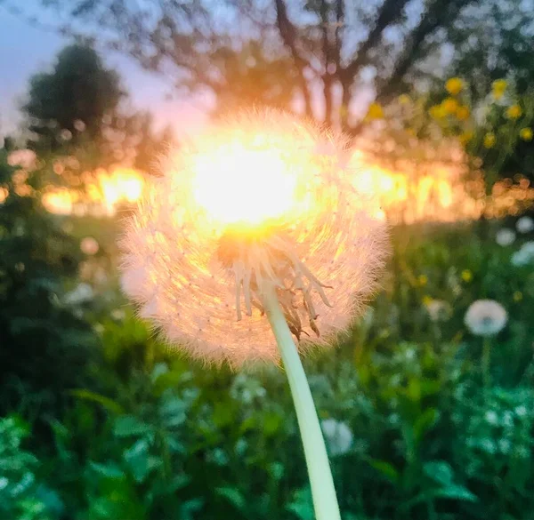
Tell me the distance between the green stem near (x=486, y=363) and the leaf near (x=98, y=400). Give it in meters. 0.449 meters
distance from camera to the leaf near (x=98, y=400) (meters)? 0.967 meters
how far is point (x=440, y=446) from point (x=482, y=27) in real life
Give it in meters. 0.852 meters
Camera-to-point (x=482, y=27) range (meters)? 1.461 meters
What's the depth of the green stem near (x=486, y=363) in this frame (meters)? 0.975 meters
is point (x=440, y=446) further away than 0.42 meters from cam Yep
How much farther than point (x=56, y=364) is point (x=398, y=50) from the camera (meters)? 0.226 meters
